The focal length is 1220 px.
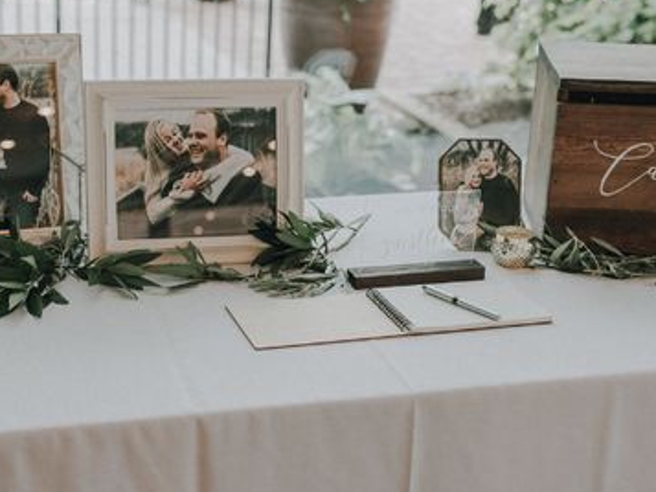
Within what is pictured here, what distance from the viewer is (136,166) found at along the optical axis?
5.54 feet

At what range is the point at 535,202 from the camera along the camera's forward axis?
191 centimetres

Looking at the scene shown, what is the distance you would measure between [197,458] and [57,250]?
0.46 meters

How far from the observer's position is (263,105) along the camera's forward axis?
1.73 metres

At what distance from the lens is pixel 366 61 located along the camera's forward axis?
2.40 metres

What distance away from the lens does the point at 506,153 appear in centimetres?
187

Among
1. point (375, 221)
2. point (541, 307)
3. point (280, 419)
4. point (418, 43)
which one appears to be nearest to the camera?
point (280, 419)

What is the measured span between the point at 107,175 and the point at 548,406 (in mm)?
665

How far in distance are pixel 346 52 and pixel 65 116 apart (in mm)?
826

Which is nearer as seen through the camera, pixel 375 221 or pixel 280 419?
pixel 280 419

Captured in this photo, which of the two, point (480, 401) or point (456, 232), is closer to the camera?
point (480, 401)

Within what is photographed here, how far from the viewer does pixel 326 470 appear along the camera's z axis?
1.41 meters

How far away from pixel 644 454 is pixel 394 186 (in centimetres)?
105

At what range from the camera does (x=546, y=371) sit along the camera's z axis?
1.49m

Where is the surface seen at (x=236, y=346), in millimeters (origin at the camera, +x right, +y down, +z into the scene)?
(-114, 124, 1503)

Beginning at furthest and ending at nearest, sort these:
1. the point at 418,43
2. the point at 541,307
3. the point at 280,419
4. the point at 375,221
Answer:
the point at 418,43, the point at 375,221, the point at 541,307, the point at 280,419

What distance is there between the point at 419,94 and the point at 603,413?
3.71 feet

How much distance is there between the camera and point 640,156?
181 cm

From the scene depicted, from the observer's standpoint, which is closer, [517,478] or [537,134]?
[517,478]

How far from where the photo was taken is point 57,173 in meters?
1.71

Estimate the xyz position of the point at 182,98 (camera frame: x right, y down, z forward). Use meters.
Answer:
(-0.20, -0.21, 1.70)

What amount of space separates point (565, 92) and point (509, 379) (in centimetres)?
51

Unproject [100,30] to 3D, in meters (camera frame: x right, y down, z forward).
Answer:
(-0.45, -0.43, 2.42)
